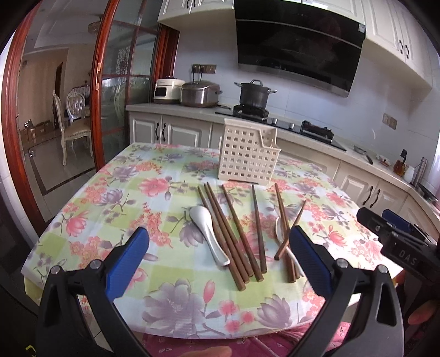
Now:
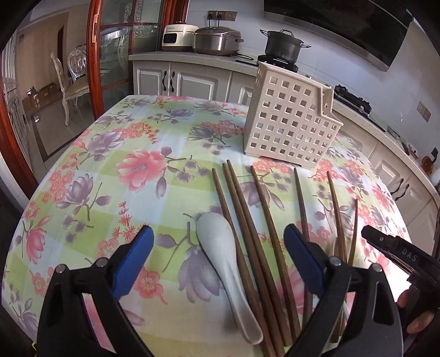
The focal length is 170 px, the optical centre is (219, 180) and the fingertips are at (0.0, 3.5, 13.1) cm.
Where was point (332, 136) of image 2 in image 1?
[274, 159]
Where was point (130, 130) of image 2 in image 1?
[142, 166]
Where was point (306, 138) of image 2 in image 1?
[257, 163]
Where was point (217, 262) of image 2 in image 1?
[201, 225]
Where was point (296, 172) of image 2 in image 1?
[253, 187]
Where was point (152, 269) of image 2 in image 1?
[164, 231]
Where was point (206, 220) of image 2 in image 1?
[194, 209]
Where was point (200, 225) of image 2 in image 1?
[191, 211]
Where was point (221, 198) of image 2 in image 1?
[203, 200]
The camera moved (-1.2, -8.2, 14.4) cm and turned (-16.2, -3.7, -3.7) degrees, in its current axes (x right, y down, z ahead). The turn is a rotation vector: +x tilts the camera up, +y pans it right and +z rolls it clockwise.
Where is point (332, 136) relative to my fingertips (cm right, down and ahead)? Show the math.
In image 1: (274, 159)
Lens distortion: too large to triangulate
Depth ≈ 22.7 cm
Right of the camera ≈ 18.6 cm
Down from the camera ≈ -7.3 cm
From the fingertips = (right, down, depth) - fingertips = (18.6, -7.3, 22.7) - (0.0, 3.5, 13.1) = (18.6, -10.8, 9.6) cm
Would the fingertips close on that exact spot? no
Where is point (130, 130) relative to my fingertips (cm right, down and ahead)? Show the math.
In image 1: (142, 166)
Lens distortion: too large to triangulate
Depth ≈ 28.8 cm
Right of the camera ≈ -17.2 cm
Down from the camera ≈ -9.9 cm
From the fingertips = (right, down, depth) - fingertips = (-17.2, -9.9, 28.8) - (0.0, 3.5, 13.1) = (-17.2, -13.4, 15.7) cm
Would the fingertips close on that exact spot? no
